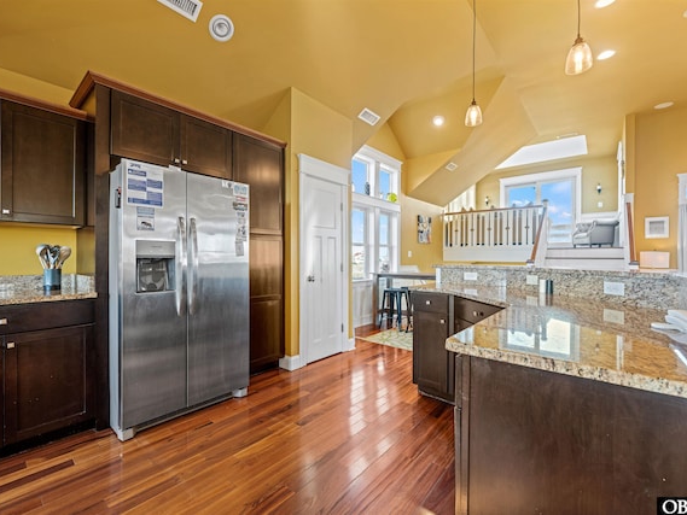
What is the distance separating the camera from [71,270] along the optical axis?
2656mm

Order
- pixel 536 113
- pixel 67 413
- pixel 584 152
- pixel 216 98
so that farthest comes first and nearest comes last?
pixel 584 152 → pixel 536 113 → pixel 216 98 → pixel 67 413

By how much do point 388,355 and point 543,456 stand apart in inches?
121

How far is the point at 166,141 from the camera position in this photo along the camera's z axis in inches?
103

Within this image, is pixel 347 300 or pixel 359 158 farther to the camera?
pixel 359 158

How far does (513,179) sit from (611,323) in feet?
30.9

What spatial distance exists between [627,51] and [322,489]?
5.71m

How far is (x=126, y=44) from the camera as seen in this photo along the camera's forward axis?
2627 millimetres

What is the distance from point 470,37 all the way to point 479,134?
2443mm

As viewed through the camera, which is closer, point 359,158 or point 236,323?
point 236,323

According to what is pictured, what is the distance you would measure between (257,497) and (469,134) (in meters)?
5.97

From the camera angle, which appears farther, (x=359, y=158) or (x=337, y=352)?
(x=359, y=158)

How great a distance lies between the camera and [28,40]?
235cm

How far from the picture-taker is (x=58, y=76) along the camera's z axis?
260cm

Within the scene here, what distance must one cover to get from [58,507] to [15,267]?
1.81 meters

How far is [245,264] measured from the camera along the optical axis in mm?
2871

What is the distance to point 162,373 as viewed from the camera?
2.32 meters

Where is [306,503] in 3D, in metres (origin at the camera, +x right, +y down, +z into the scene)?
(-0.19, 1.23, 1.65)

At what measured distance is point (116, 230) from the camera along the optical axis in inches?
85.4

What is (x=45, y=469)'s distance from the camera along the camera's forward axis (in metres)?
1.84

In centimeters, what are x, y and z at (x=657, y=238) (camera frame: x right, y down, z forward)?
(526, -32, 577)

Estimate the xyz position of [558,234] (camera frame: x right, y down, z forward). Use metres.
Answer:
(5.85, -0.62, 9.25)

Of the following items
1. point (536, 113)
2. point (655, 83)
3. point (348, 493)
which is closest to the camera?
point (348, 493)
